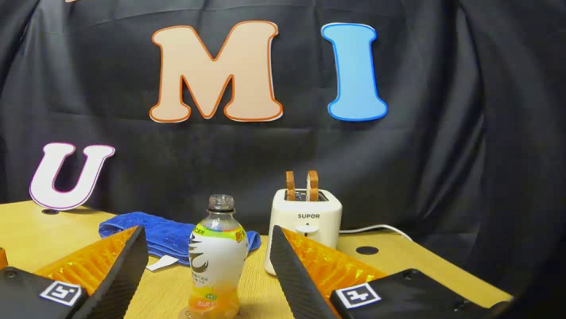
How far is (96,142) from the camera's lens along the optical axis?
71.4 centimetres

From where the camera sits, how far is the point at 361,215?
2.344ft

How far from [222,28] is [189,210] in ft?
2.099

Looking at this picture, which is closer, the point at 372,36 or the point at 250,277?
the point at 250,277

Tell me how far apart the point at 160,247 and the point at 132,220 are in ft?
0.506

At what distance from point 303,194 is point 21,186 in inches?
40.13

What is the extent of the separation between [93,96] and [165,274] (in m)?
0.735

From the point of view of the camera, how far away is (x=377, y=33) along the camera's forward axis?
2.113 ft

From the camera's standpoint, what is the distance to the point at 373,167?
690mm

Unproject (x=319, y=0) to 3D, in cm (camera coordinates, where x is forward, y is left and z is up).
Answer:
(62.8, -14.7, 53.3)

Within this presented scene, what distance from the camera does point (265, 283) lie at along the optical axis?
17.14 inches

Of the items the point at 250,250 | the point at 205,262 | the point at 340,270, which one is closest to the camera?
the point at 340,270

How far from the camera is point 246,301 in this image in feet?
1.205

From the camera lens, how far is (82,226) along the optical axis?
0.513m

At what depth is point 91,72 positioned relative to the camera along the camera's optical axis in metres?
0.663

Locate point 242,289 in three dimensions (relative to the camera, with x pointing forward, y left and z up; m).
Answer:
(0.403, 0.053, -0.273)

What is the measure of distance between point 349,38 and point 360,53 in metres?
0.060

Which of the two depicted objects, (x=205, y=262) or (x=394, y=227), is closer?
(x=205, y=262)

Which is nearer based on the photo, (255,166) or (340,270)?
(340,270)

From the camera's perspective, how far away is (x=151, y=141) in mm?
696

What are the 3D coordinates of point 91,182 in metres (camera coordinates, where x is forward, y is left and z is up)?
(0.639, 0.603, -0.112)

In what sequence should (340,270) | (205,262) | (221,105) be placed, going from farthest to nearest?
(221,105) > (205,262) > (340,270)

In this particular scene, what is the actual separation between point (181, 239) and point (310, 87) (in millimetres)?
548
